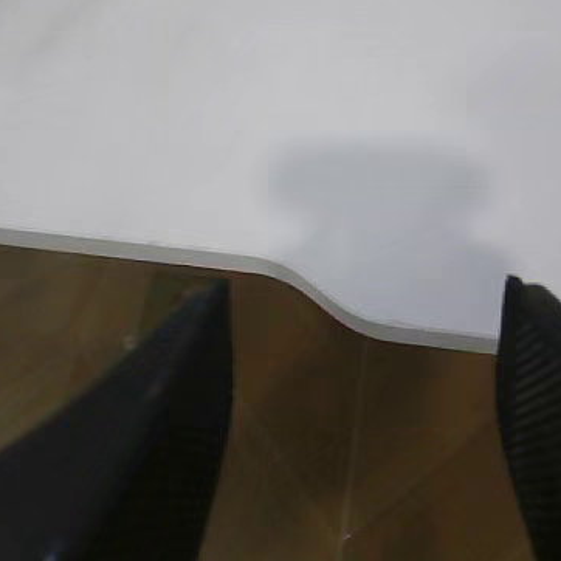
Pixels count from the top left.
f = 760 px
**Given the gripper's current pointing direction, how far ahead of the fingertips is the curved notch seen at 323,289 in centimetres? Return JSON.**
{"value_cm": 18}

